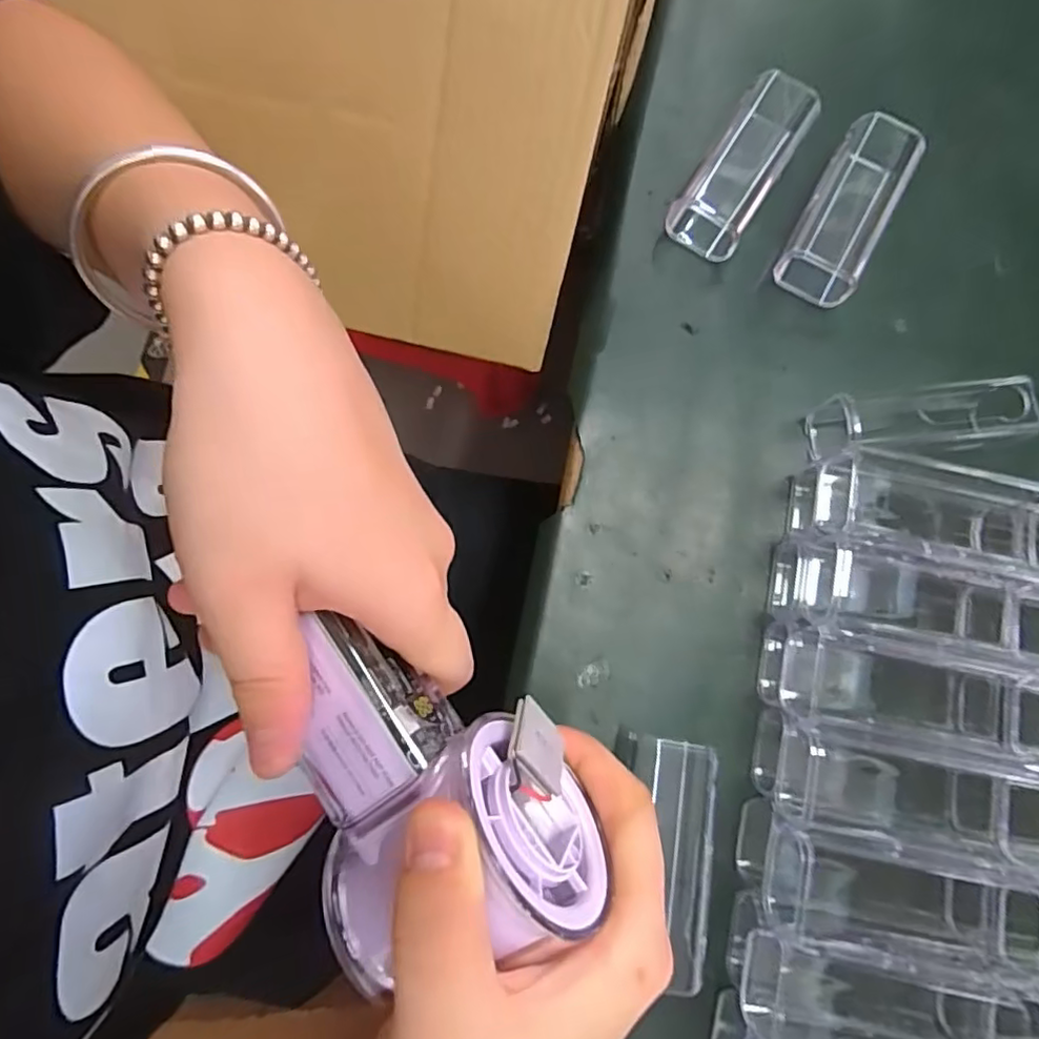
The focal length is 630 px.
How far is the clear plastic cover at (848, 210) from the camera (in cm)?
34.1
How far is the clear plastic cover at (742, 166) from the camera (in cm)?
34.6
